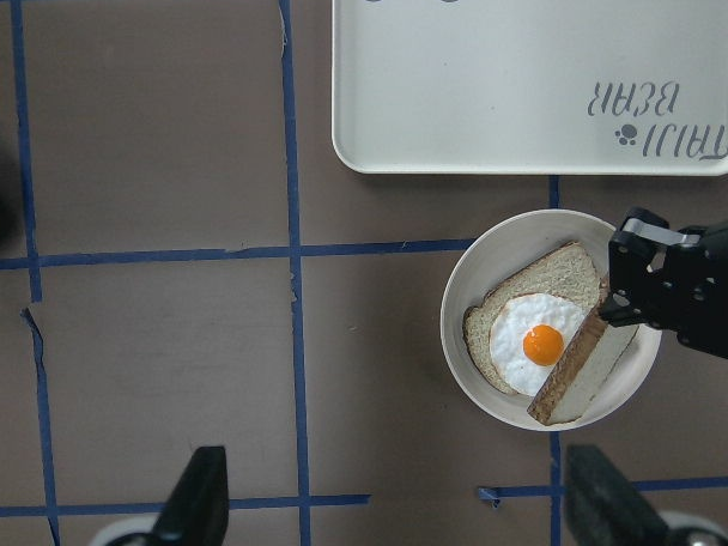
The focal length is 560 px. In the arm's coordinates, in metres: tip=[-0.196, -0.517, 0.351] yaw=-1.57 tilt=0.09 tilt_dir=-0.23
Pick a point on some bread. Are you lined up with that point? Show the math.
Bread: at (596, 347)
Spot straight below the gripper: (357, 314)
Error right in the image ≈ 0.168 m
Error up in the image ≈ -0.013 m
Image right, in the arm's axes = (cos(yaw), sin(yaw)) = (cos(-1.57), sin(-1.57)) = (0.001, -1.000)
Image up, in the arm's axes = (-sin(yaw), cos(yaw)) = (1.000, 0.001)
Move = error right × image right + error up × image up = 0.168 × (0.001, -1.000) + (-0.013) × (1.000, 0.001) = (-0.013, -0.168) m
New position = tip + move = (-0.196, -0.517) + (-0.013, -0.168) = (-0.209, -0.685) m
Distance to move = √((-0.013)² + (-0.168)²) = 0.169 m
Lined up (within 0.02 m)? 0.169 ≥ 0.02, so no
